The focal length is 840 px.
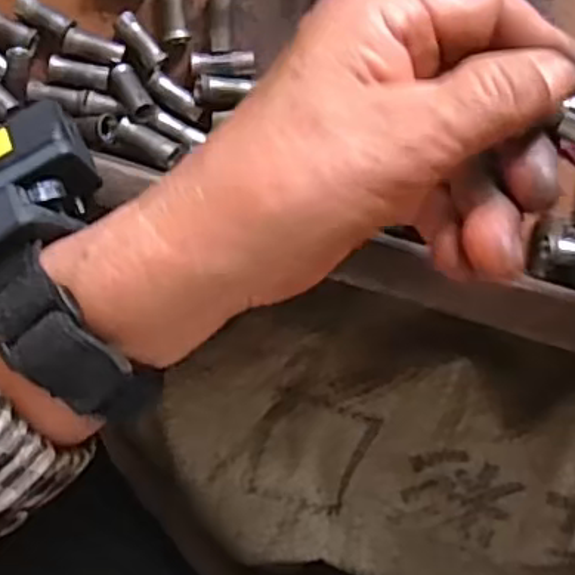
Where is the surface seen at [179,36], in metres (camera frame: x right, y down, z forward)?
(-0.041, -0.097, 0.314)

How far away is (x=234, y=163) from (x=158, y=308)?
0.148 feet

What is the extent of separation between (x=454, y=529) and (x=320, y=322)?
0.09 m

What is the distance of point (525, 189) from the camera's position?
24.0 cm

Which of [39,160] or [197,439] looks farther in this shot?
[197,439]

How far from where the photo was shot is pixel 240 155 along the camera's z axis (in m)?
0.22

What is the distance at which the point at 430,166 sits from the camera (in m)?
0.22

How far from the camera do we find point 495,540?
0.36m

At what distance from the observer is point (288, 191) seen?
215mm

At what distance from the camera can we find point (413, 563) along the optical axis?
0.37 meters

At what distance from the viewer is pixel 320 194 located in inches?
8.47

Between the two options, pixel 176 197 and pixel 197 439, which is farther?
pixel 197 439

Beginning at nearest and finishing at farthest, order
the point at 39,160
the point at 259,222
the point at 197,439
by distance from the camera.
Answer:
the point at 259,222 < the point at 39,160 < the point at 197,439

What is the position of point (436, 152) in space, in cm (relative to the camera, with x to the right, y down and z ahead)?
(3.7, -3.4, 21.8)

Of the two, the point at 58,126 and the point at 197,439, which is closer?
the point at 58,126

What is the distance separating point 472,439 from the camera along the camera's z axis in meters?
0.35

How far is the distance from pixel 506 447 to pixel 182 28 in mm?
203

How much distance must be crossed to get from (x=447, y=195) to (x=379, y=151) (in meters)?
0.05

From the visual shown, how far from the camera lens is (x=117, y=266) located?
22.4 cm

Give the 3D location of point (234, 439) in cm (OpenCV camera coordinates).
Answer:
(-2.3, 6.0, 34.8)

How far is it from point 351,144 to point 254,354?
0.15m

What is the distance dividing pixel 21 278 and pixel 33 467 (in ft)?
0.19

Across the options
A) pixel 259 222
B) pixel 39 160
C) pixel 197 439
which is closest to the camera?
pixel 259 222
